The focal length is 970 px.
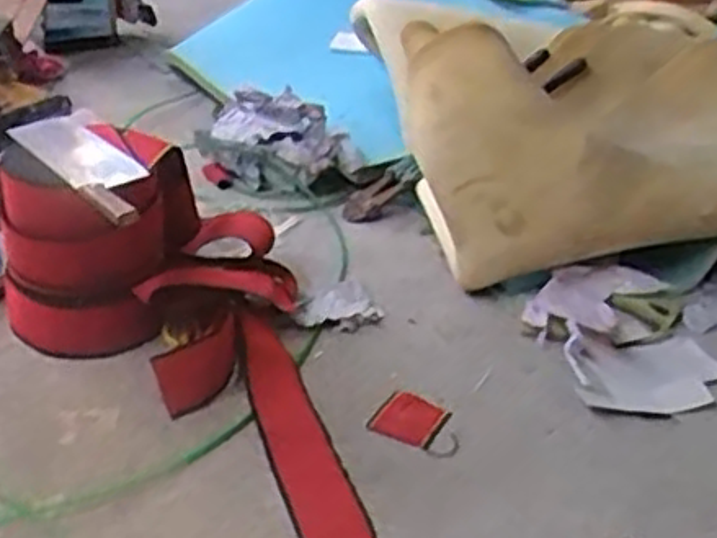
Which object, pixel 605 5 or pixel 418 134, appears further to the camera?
pixel 605 5

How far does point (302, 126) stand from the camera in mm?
2008

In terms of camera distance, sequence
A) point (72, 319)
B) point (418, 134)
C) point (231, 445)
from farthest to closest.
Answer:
point (418, 134) → point (72, 319) → point (231, 445)

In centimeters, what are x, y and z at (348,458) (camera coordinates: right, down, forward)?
(-1.4, 26.0, 133.3)

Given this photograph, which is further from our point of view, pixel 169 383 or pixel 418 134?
pixel 418 134

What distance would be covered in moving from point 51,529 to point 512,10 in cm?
159.8

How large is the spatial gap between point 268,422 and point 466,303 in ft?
1.591

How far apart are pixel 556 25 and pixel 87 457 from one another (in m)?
1.450

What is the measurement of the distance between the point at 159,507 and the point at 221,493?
0.082 m

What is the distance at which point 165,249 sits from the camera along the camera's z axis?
60.96 inches

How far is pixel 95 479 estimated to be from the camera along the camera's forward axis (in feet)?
4.194

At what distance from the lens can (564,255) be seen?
1.502m

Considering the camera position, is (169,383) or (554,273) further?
(554,273)

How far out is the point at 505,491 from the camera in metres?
1.249

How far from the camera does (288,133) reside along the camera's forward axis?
199.5 cm

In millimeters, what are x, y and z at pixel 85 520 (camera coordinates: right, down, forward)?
(-345, 318, 1209)

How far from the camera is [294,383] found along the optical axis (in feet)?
4.726

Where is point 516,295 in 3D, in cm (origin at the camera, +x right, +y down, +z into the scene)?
(26.4, 4.4, 164.1)

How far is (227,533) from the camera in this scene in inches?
47.18

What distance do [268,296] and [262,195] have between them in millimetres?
504

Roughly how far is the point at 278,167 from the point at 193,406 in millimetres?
735

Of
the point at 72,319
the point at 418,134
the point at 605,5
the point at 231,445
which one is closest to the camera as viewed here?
the point at 231,445

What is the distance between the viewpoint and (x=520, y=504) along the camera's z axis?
1232 mm
